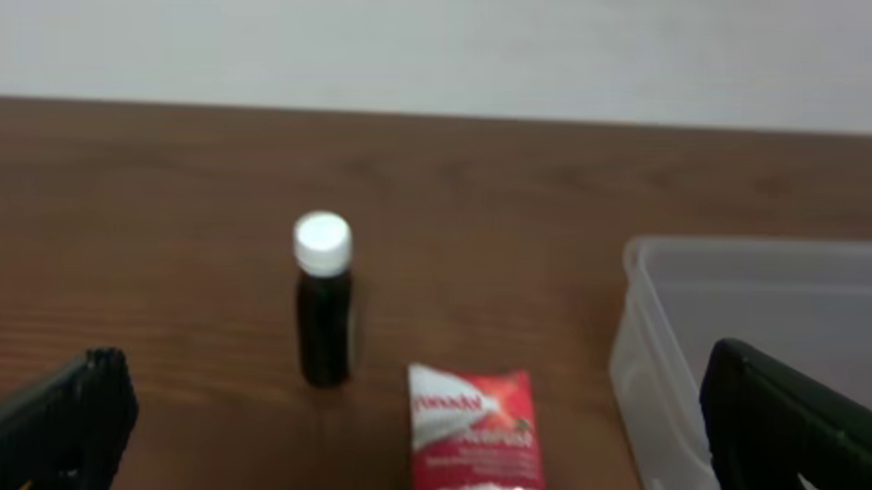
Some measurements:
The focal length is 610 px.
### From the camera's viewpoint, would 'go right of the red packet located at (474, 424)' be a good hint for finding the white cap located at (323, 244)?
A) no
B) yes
A

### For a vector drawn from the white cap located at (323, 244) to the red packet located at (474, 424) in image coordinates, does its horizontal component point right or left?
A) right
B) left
A

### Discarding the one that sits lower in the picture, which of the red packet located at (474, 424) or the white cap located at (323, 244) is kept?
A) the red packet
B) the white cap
B

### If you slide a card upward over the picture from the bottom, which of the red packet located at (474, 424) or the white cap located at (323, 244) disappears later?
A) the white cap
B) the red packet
A

